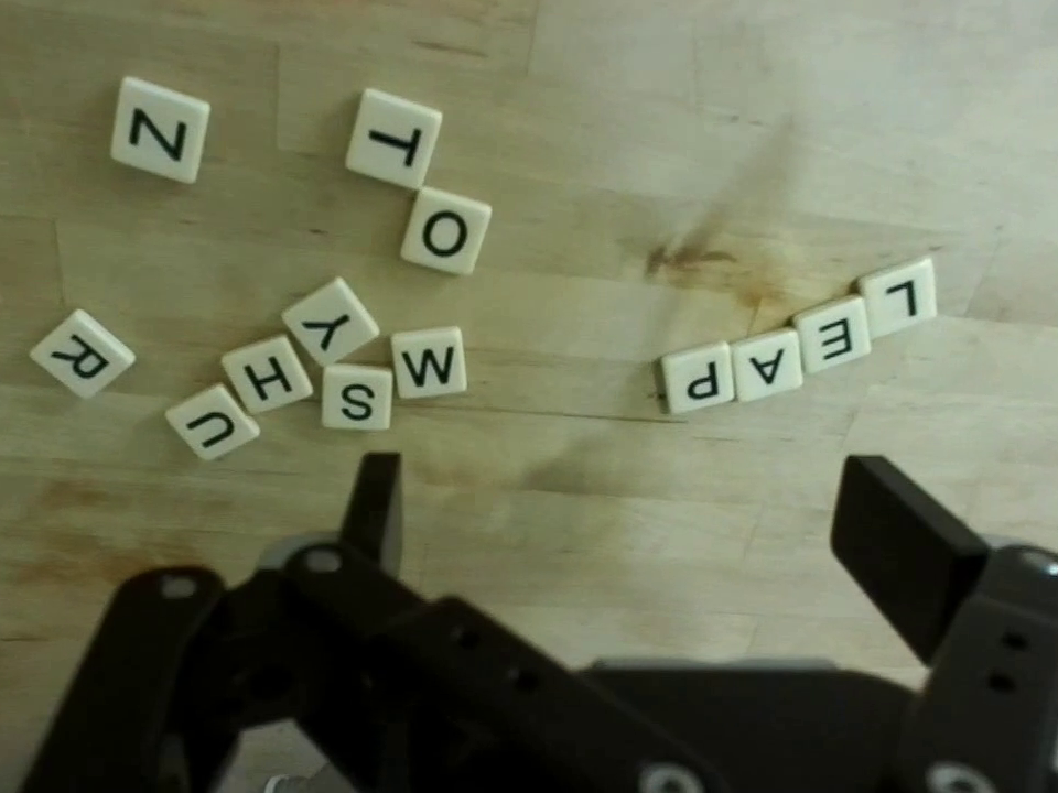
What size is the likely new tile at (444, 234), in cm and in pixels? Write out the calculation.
Actual size ≈ 1.9 cm
Endpoints: (435, 268), (456, 195)
Apparent size = √((456 − 435)² + (268 − 195)²) = 76 px
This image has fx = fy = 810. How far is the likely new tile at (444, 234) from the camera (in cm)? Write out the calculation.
Distance = focal length × actual size / apparent size = 810 × 1.9 / 76 = 20.2 cm
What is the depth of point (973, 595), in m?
0.10
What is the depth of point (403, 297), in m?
0.21
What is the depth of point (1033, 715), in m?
0.08
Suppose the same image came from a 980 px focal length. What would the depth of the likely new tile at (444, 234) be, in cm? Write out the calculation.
Distance = focal length × actual size / apparent size = 980 × 1.9 / 76 = 24.5 cm
